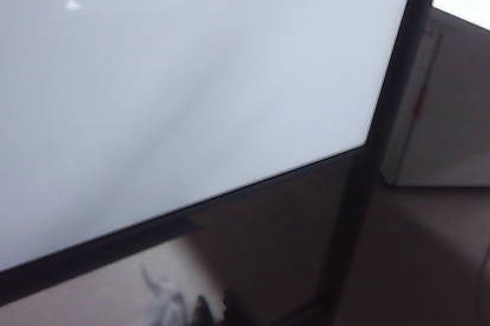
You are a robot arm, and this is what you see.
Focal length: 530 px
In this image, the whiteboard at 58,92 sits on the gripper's left.
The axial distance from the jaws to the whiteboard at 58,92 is 0.330 m.
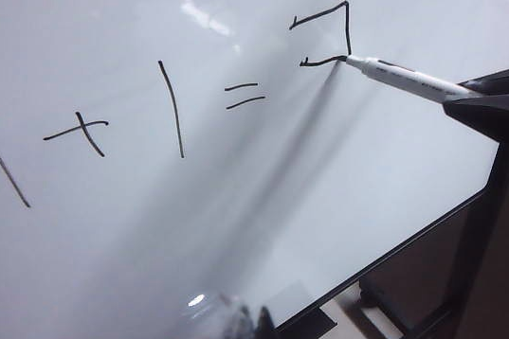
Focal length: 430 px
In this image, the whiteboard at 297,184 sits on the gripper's right.
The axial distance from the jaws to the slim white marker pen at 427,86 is 0.215 m.
